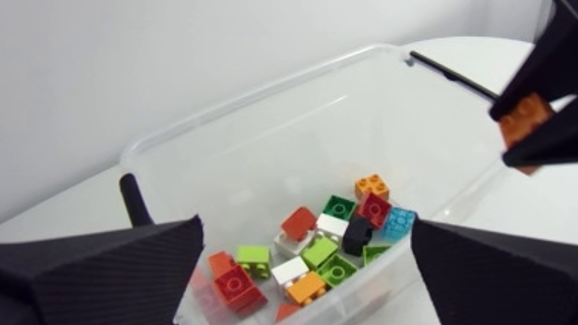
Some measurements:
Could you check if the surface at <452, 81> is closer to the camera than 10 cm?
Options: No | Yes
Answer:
No
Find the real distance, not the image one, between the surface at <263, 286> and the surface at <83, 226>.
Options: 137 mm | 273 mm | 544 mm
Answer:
273 mm
